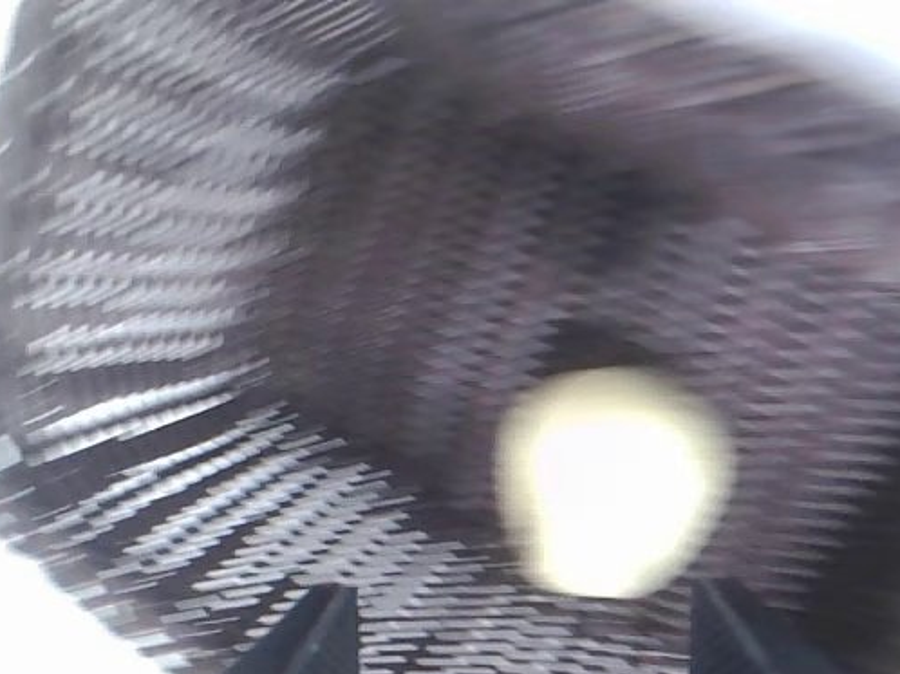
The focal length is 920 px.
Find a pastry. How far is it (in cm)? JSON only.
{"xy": [609, 477], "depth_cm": 26.1}
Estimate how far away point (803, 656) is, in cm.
9.6
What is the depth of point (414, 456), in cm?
28.0
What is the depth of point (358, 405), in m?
0.28
